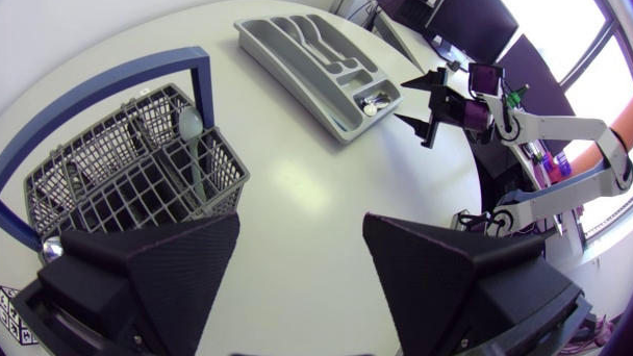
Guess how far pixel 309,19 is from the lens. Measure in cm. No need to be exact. 53 centimeters
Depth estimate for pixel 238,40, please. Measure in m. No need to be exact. 0.44 meters
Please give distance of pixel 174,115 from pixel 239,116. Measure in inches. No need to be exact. 7 inches
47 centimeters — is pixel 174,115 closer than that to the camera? yes
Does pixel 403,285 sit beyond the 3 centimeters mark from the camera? yes
